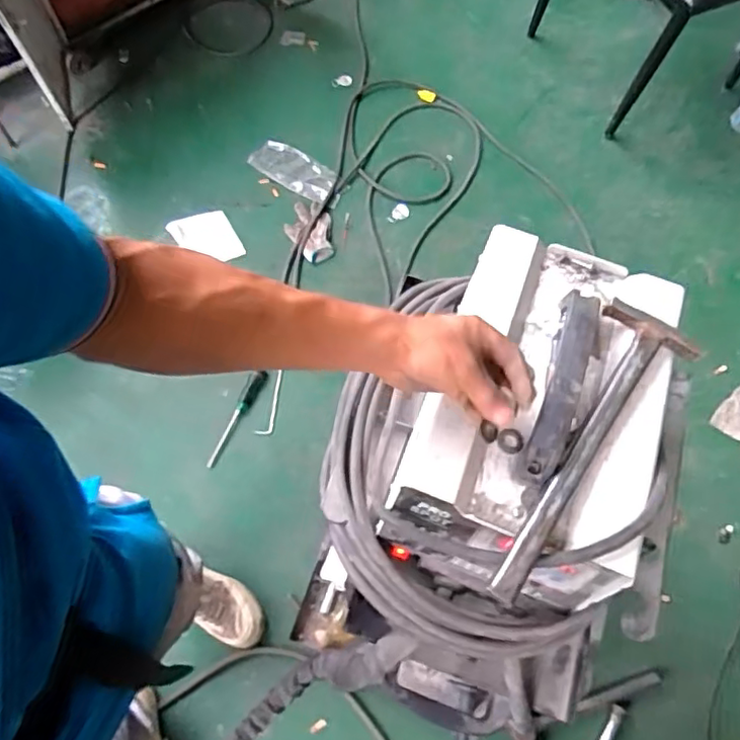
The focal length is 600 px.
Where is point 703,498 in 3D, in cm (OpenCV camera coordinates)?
(74.3, 28.4, 139.7)

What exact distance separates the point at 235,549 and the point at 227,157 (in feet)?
3.471

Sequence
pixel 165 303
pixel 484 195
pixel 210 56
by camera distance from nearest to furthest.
pixel 165 303, pixel 484 195, pixel 210 56

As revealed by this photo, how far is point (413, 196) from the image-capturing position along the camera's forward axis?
1.631 meters

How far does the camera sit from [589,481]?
54.4cm

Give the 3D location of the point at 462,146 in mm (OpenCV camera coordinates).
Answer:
(259, -638, 1685)

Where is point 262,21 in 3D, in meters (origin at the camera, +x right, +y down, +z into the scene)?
(-0.343, -1.111, 1.838)

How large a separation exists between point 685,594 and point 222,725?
38.97 inches

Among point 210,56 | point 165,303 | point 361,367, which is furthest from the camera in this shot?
point 210,56

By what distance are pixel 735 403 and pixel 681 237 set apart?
0.473m

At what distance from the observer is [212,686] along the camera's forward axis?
47.01 inches

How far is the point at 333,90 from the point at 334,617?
56.13 inches

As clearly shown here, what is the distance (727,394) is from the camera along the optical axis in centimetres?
148.8

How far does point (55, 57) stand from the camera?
1.634m

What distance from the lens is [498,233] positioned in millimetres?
655

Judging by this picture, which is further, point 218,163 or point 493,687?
point 218,163

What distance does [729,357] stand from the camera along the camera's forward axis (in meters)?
1.514

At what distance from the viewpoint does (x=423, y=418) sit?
804 millimetres

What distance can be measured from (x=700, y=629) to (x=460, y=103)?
145.6 cm

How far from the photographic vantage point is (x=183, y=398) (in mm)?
1366

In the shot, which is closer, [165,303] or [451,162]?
[165,303]

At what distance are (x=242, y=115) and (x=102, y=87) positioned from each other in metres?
0.464

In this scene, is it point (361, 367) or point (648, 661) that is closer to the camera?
point (361, 367)
